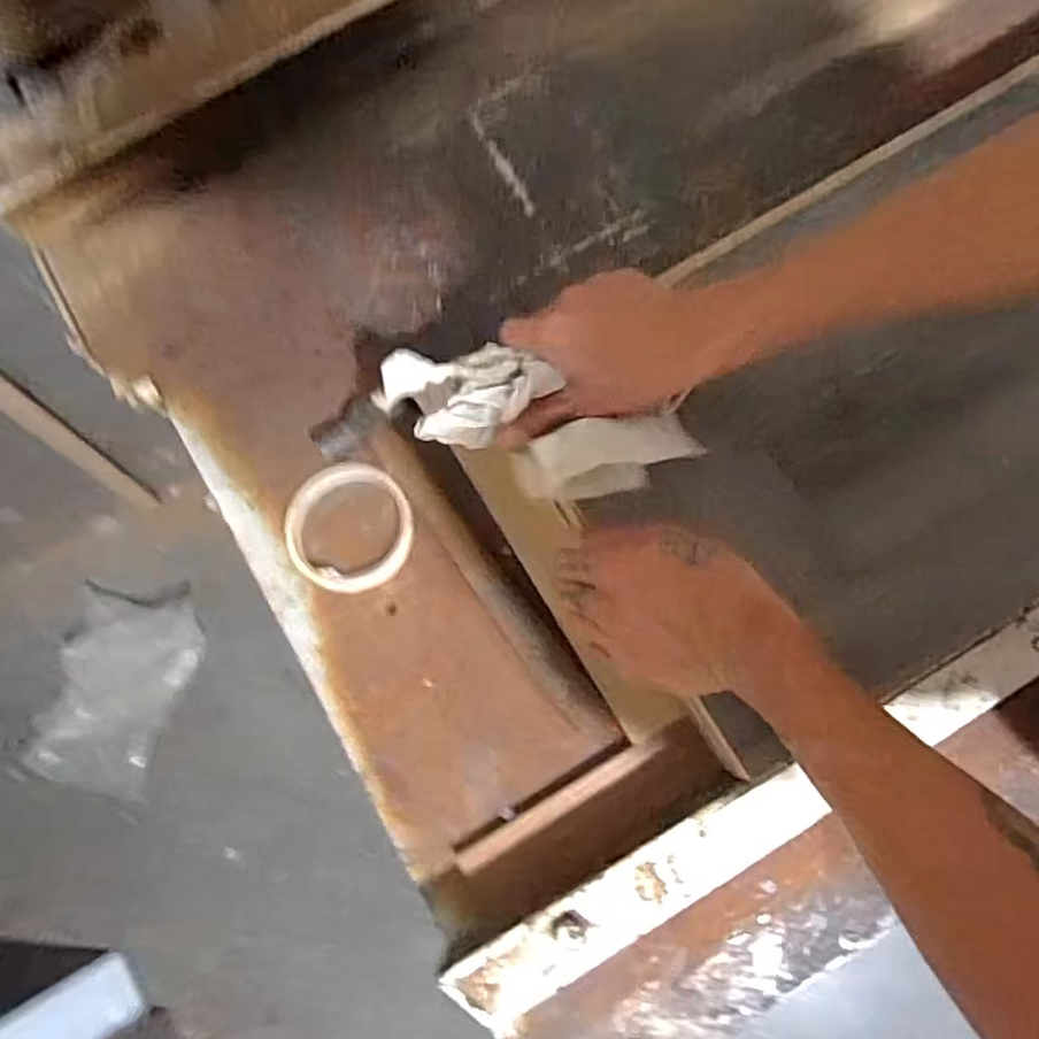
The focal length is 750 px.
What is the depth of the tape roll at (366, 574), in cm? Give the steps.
Opposite edges: (349, 462), (349, 594)
Physical span ≈ 9.6 cm
Span in pixels = 594 - 462 = 132 px
Distance = focal length × physical span / span in pixels = 750 × 9.6 / 132 = 54.5 cm
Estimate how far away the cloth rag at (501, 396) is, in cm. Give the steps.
Opposite edges: (381, 364), (648, 474)
Physical span ≈ 17.7 cm
Span in pixels = √((648 - 381)² + (474 - 364)²) = 289 px
Distance = focal length × physical span / span in pixels = 750 × 17.7 / 289 = 45.9 cm
